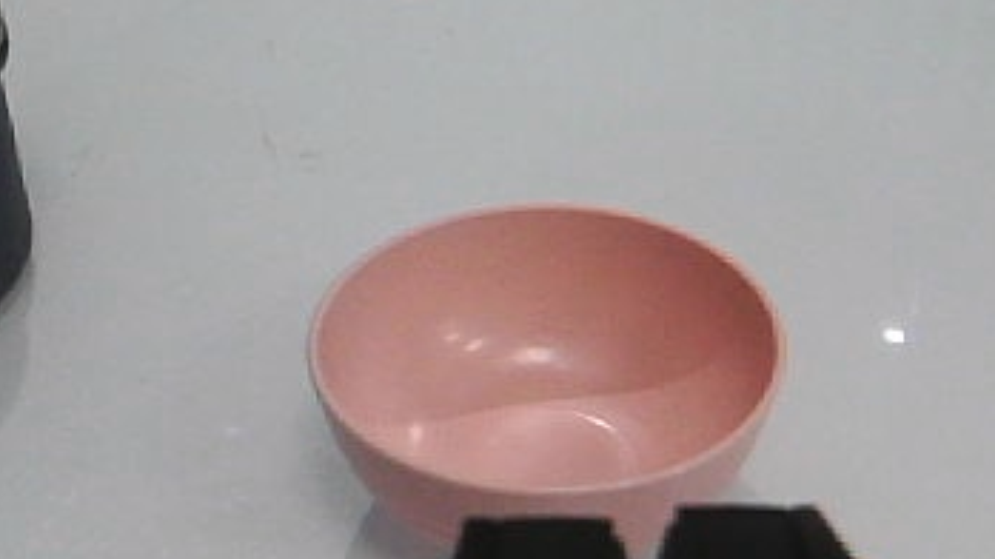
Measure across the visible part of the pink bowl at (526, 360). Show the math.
Physical span ≈ 12.9 cm
Edges: (311, 363), (772, 383)
Span in the image = √((772 - 311)² + (383 - 363)²) = 461 px
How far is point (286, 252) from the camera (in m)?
0.531
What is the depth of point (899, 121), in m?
0.642
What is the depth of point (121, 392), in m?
0.461
